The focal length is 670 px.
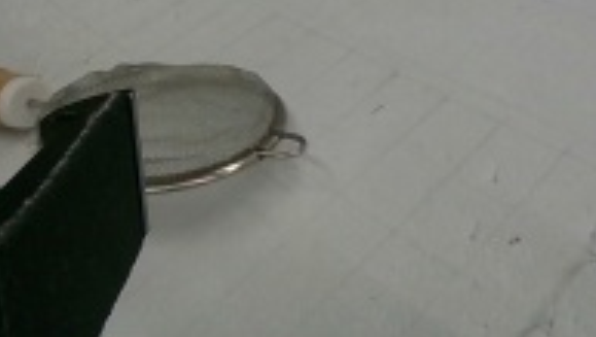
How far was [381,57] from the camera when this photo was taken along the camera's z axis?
8.63 inches

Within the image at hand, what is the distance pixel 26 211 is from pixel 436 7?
0.19 metres

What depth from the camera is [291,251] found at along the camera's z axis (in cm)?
17.3

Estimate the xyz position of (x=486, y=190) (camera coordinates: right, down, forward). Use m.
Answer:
(0.050, 0.005, 0.176)

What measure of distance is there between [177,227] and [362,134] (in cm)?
5.9

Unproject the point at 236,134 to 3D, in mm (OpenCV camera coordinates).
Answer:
(-17, -10, 191)

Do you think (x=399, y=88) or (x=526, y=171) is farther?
(x=399, y=88)

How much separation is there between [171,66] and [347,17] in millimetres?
65

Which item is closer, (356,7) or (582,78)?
(582,78)

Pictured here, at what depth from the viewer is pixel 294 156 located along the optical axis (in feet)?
0.64

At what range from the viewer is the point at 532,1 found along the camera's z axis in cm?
22.6

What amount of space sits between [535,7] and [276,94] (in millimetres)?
95

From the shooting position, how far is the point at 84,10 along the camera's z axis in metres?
0.27

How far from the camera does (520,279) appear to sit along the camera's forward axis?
15.7 centimetres

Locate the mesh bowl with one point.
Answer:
[189,128]

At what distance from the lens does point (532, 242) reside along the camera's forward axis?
163 millimetres

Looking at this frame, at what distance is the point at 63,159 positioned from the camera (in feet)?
0.25

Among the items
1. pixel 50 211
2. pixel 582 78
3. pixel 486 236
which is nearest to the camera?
pixel 50 211
